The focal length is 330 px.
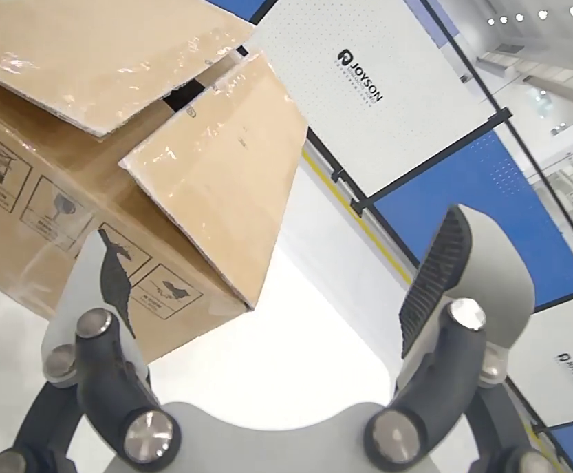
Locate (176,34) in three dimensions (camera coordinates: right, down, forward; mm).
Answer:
(-95, -166, 262)

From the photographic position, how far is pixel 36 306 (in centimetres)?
25.6

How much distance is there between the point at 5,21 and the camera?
6.73 inches

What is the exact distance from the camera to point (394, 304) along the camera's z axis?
7.459 feet

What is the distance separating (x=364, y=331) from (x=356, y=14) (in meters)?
1.906

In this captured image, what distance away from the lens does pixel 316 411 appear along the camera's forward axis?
44.7cm

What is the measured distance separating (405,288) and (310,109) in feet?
4.898

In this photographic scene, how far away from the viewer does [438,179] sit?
7.895ft

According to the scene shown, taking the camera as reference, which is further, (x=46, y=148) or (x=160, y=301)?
(x=160, y=301)

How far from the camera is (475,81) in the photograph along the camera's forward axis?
200.4 cm

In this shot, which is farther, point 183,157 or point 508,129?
point 508,129

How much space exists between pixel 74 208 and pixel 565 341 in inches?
141.17

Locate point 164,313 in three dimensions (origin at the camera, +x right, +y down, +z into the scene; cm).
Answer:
(-8.0, 5.2, 22.0)

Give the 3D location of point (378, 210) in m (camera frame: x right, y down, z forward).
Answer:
(0.710, -0.159, 2.663)

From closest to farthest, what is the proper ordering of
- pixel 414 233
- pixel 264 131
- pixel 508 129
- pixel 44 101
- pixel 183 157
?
pixel 44 101 → pixel 183 157 → pixel 264 131 → pixel 508 129 → pixel 414 233

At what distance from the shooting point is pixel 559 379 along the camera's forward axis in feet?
9.560

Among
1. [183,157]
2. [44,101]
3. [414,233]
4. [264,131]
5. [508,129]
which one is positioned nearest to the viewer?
[44,101]

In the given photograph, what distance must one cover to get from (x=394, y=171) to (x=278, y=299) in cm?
219.6

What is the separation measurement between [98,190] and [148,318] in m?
0.093

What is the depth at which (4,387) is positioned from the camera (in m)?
0.242

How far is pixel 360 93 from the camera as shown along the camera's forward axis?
2.210 metres

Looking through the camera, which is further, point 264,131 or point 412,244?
point 412,244

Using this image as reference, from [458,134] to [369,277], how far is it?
116.1cm
